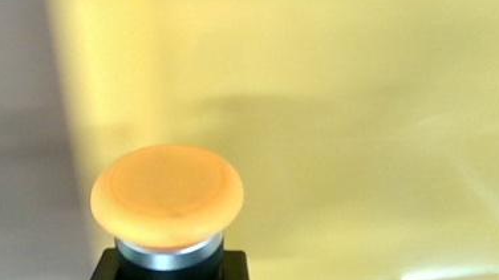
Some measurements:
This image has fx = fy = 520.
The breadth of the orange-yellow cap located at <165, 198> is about four centimetres.
